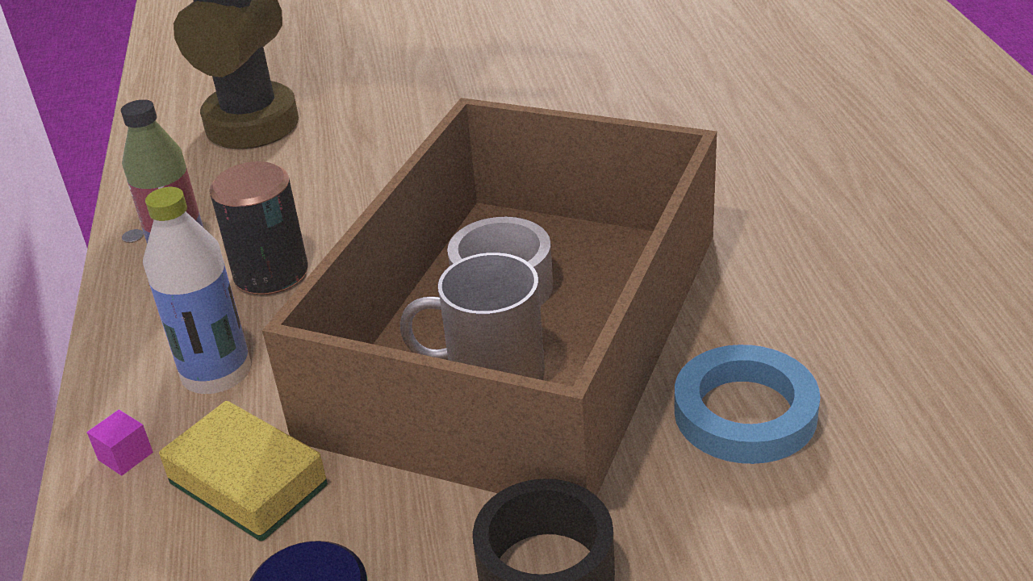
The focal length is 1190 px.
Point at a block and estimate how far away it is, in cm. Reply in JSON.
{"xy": [119, 442], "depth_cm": 95.6}
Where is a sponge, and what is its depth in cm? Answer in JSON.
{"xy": [244, 470], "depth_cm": 91.5}
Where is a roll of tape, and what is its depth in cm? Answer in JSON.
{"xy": [542, 517], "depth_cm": 87.9}
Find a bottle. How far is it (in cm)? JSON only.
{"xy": [194, 297], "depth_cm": 98.0}
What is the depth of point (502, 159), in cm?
120.2
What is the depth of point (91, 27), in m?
3.96
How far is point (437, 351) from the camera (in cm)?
101.9
